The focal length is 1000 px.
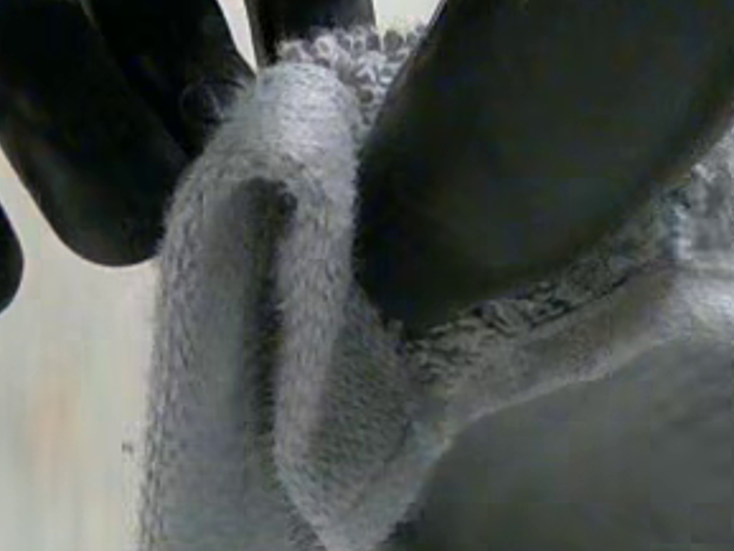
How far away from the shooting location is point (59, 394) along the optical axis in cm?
51.2

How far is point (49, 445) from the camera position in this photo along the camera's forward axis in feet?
1.656

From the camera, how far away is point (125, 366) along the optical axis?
1.734ft

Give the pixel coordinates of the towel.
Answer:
(575, 531)

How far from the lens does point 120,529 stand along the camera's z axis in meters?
0.510

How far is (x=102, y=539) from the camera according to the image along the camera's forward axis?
19.91 inches

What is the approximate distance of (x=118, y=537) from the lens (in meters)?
0.509

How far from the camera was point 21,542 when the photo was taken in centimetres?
49.0
